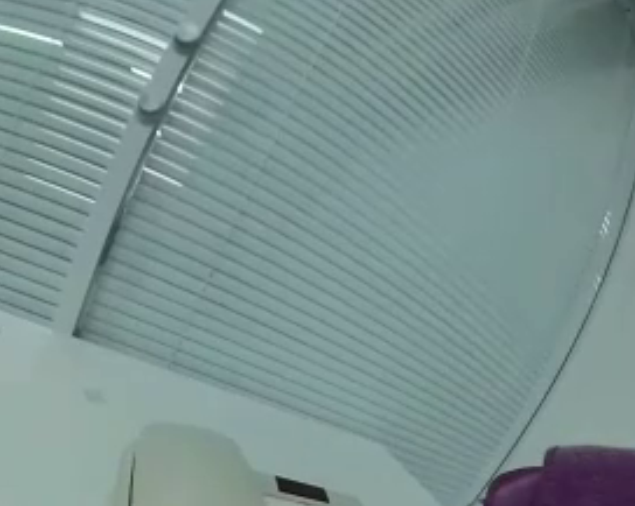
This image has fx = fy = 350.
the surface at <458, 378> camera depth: 73.5 centimetres.
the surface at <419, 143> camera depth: 64.6 centimetres.
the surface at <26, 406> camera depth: 20.8 centimetres.
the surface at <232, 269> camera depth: 52.5 centimetres.
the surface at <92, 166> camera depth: 42.5 centimetres.
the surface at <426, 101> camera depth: 64.9 centimetres.
